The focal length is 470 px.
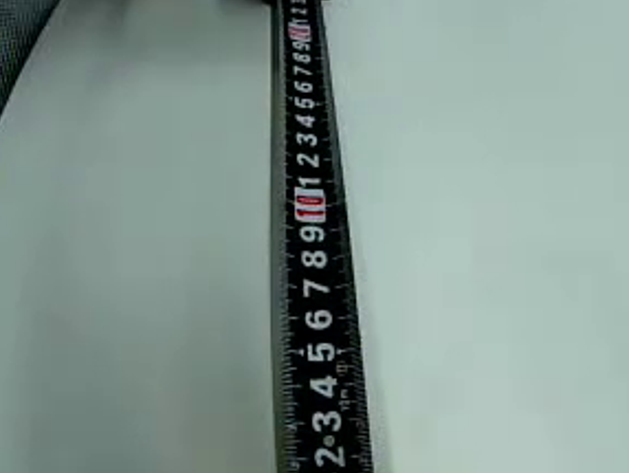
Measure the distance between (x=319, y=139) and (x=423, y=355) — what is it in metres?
0.083

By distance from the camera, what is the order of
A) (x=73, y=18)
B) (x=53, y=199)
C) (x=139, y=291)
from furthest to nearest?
1. (x=73, y=18)
2. (x=53, y=199)
3. (x=139, y=291)

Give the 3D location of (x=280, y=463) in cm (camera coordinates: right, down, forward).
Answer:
(-1.1, 6.7, 12.7)

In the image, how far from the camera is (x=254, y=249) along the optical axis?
16.1 cm

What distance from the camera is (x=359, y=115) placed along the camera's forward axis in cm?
18.5

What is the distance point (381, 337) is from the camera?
143 millimetres

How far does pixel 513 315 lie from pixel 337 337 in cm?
6.2

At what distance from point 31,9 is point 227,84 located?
214 millimetres

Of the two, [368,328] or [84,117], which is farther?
[84,117]

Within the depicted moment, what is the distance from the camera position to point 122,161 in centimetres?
18.6

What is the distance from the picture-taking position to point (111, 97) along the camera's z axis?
0.207 meters

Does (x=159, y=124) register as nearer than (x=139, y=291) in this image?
No

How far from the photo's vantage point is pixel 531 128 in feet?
0.581

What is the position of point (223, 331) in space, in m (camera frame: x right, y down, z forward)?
(-0.030, 0.031, 0.148)

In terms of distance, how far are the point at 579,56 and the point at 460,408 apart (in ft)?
0.605

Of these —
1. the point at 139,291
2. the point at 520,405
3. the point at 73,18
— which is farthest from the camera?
the point at 73,18

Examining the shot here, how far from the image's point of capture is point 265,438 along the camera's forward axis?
131mm

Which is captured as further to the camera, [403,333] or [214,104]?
[214,104]

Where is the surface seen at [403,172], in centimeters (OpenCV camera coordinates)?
(3.3, -2.4, 17.1)

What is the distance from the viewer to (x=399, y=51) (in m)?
0.202

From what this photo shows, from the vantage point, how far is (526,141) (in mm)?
174

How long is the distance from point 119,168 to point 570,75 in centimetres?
21.1

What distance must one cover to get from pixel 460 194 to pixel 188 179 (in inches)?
4.10
